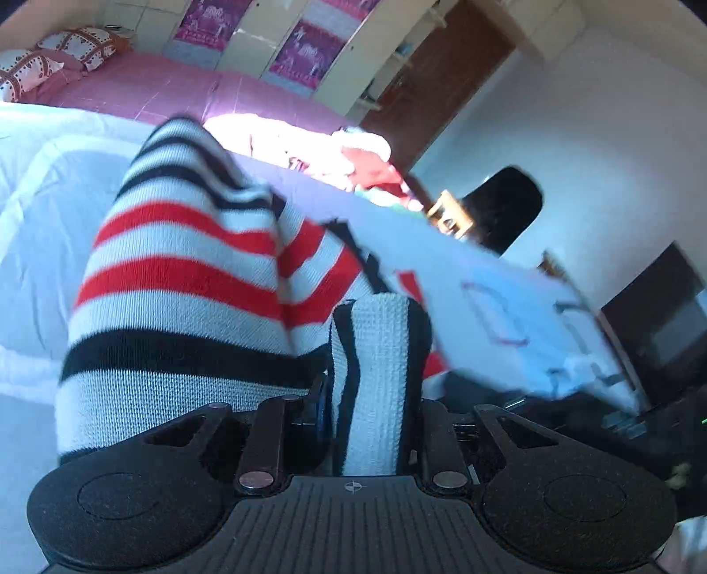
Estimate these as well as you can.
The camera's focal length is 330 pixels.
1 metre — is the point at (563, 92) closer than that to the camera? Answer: nope
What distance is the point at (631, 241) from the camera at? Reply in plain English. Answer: Around 1.67 metres.
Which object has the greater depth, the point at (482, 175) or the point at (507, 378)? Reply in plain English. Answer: The more distant is the point at (482, 175).
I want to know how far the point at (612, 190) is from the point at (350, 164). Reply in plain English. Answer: Somewhere around 2.05 metres.
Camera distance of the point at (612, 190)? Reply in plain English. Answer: 1.79 metres.
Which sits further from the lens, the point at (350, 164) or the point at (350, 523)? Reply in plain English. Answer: The point at (350, 164) is deeper.
